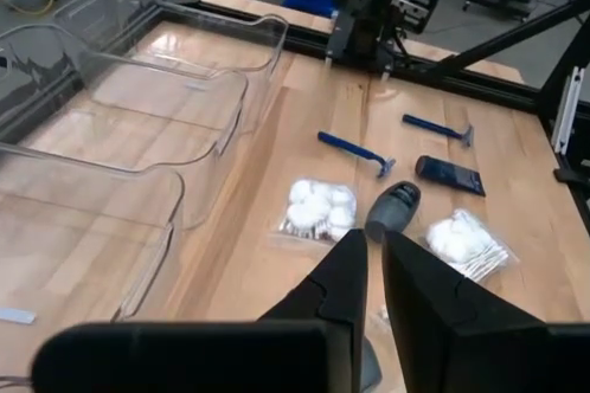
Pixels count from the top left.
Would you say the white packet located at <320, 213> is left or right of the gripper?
Left.

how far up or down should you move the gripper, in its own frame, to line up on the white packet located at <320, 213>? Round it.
Down 5 inches.

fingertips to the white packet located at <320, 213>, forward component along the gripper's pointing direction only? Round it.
~11 inches.

